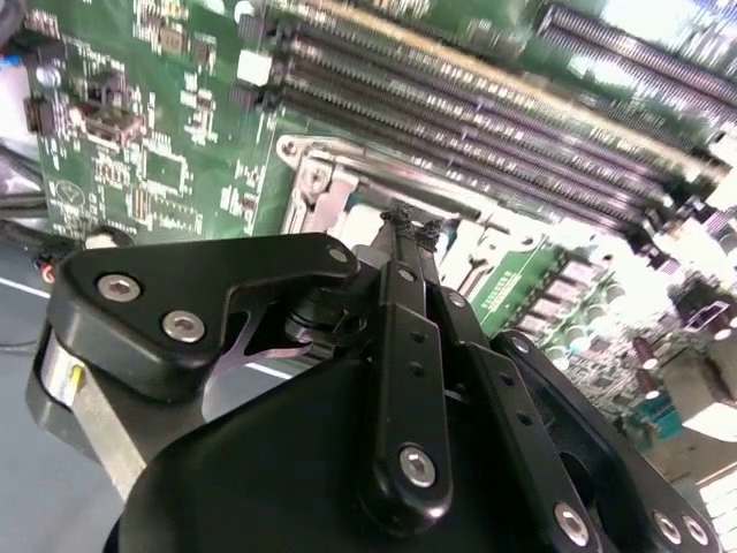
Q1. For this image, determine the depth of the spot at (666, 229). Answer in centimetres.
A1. About 14.7 cm from the camera.

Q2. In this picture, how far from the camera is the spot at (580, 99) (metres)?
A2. 0.138 m, roughly.

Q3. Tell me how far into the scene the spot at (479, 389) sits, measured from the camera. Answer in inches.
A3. That's 3.5 in.

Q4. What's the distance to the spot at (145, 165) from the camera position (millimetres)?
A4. It's about 177 mm away.

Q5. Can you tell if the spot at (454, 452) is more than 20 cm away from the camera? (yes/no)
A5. No.

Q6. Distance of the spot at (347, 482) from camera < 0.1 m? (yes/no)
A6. Yes.

